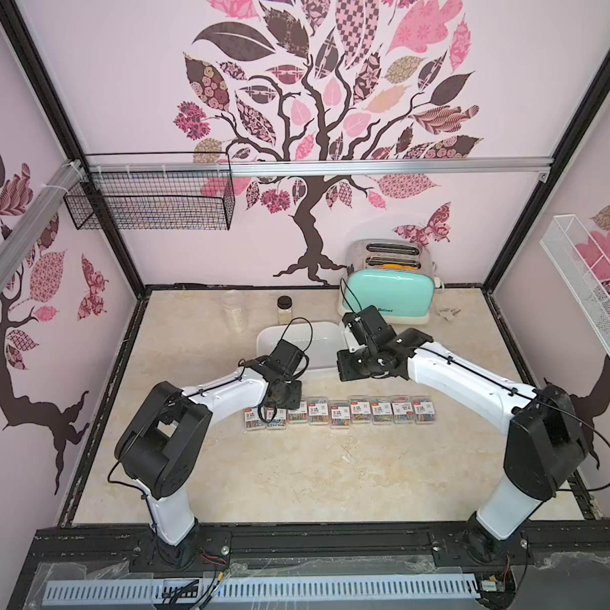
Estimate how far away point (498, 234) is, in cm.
113.5
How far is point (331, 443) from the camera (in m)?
0.903
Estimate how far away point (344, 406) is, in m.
0.951
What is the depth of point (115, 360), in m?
1.114
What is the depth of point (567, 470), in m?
0.471
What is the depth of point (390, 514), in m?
0.803
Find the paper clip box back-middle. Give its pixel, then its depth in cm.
(403, 408), 93.2 cm
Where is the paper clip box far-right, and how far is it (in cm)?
(360, 405), 93.6 cm
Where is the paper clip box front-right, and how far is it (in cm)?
(425, 412), 92.5 cm
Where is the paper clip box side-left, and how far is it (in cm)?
(340, 412), 92.1 cm
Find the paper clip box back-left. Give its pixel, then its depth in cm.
(299, 415), 93.0 cm
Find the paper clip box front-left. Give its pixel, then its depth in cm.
(317, 407), 93.3 cm
